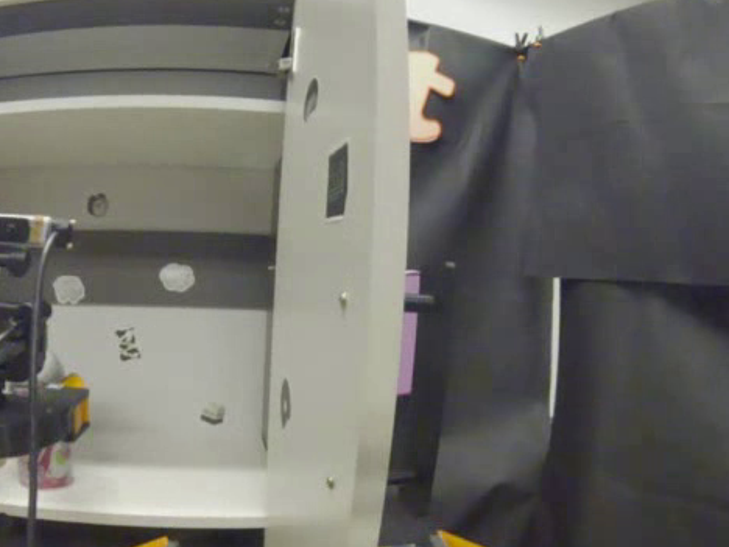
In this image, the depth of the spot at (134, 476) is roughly 465 mm.
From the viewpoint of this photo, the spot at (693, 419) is 714 mm away.
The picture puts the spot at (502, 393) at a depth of 1049 mm.
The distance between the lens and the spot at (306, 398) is 287 mm.
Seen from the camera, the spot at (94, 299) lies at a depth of 586 mm.
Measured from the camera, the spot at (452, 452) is 1017 mm away.
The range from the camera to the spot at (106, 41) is 512 mm.
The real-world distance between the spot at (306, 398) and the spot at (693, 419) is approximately 788 mm.
